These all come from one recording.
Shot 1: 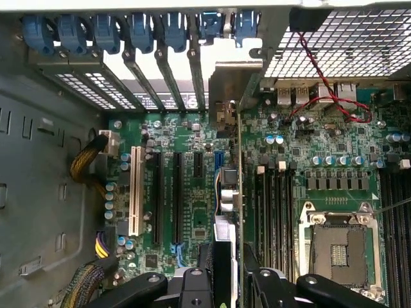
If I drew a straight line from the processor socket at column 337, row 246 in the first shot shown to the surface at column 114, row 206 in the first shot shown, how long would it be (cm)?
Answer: 22.4 centimeters
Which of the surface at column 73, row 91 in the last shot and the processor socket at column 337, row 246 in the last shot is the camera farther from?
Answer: the processor socket at column 337, row 246 in the last shot
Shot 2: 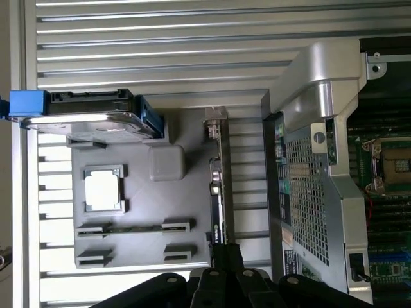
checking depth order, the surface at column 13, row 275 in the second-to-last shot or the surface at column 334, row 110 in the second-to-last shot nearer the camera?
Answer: the surface at column 13, row 275 in the second-to-last shot
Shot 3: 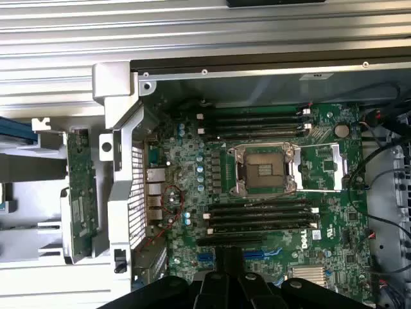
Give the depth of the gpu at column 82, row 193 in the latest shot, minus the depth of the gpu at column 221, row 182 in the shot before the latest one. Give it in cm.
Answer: 4.7 centimeters
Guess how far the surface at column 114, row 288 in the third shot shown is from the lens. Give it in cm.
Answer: 20.4 centimeters
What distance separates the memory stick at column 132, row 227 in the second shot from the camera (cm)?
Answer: 33.8 centimeters
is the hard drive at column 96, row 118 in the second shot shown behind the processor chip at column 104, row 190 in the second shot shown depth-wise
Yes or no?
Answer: no
